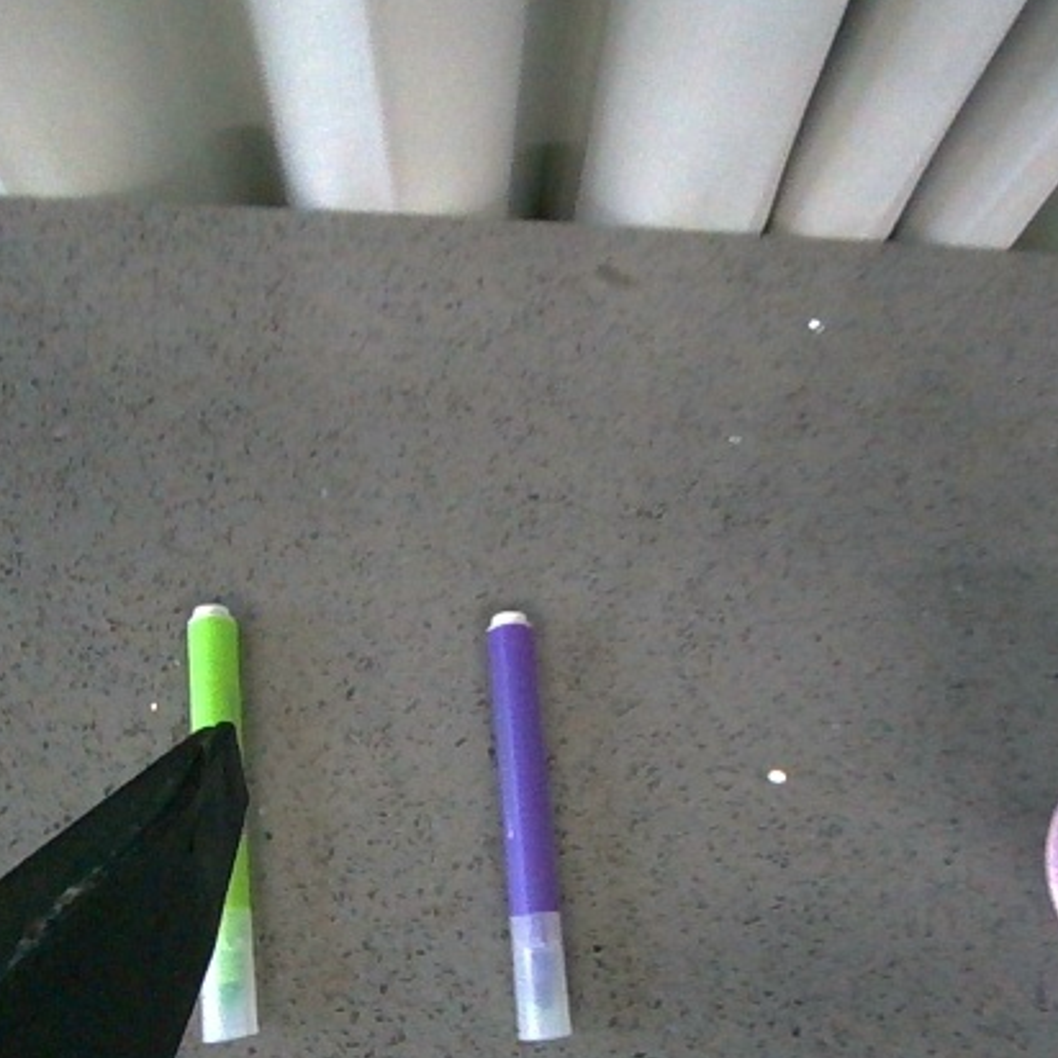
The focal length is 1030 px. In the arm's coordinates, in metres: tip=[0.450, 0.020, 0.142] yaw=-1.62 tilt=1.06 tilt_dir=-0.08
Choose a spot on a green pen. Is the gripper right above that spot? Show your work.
Green pen: pixel (214, 635)
Where the gripper would land: (526, 1020)
Gap right in the picture ≈ -0.105 m
Gap up in the picture ≈ 0.112 m
Picture right, in the arm's axes = (cos(yaw), sin(yaw)) = (cos(-1.62), sin(-1.62)) = (-0.049, -0.999)
Picture up, in the arm's axes = (-sin(yaw), cos(yaw)) = (0.999, -0.049)
Move = gap right · picture right + gap up · picture up = -0.105 · (-0.049, -0.999) + 0.112 · (0.999, -0.049) = (0.117, 0.099) m
Goal = tip + move = (0.450, 0.020) + (0.117, 0.099) = (0.567, 0.119) m
Length of the move = √(0.117² + 0.099²) = 0.153 m
Lined up (within 0.02 m)? 0.153 ≥ 0.02, so no
